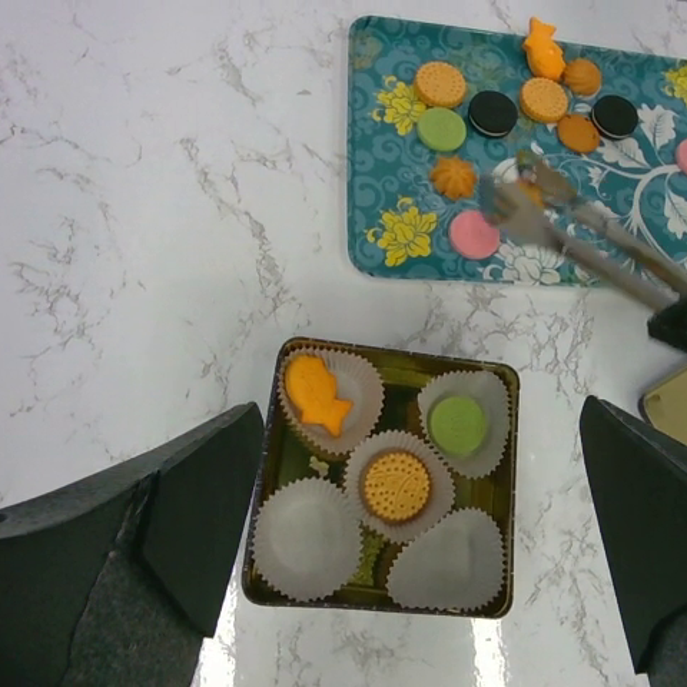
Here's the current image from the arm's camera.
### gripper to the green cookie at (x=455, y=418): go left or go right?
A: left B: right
B

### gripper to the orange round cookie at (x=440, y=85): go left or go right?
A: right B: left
A

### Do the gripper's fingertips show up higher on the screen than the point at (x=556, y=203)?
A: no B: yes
A

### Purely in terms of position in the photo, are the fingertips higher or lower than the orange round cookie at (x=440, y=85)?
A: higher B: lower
B

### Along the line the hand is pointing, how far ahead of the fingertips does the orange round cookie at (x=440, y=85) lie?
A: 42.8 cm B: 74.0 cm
A

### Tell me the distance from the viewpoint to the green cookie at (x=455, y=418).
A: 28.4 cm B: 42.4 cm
B

